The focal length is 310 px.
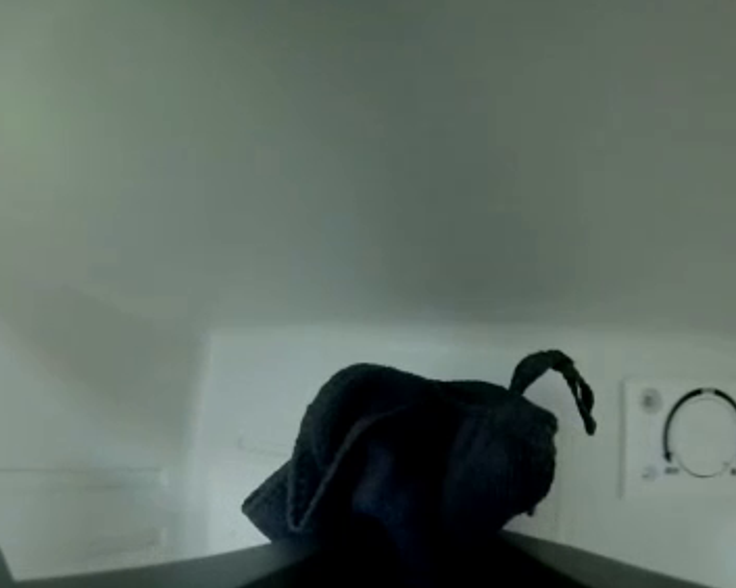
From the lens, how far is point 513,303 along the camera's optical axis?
0.110m

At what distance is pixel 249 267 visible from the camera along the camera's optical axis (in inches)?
4.75

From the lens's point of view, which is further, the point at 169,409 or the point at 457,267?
the point at 169,409

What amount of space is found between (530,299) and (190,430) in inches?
8.25

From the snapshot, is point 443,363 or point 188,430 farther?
point 188,430

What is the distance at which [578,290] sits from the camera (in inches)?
3.63

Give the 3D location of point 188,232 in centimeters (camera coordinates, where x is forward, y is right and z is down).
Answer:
(10.0, -5.8, -2.1)

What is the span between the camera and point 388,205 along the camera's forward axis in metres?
0.078

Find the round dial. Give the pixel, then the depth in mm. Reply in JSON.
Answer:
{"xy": [703, 436], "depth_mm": 75}

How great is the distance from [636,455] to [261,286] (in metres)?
0.172

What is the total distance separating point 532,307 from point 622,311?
0.116ft

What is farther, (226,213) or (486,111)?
(226,213)

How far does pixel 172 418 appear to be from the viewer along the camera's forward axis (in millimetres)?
182

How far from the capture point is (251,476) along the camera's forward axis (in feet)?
0.508

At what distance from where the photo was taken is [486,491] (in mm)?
65

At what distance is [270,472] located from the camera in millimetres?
150

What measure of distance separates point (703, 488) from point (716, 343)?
64 mm

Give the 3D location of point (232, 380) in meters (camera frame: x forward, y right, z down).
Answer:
(0.181, -0.083, 0.049)
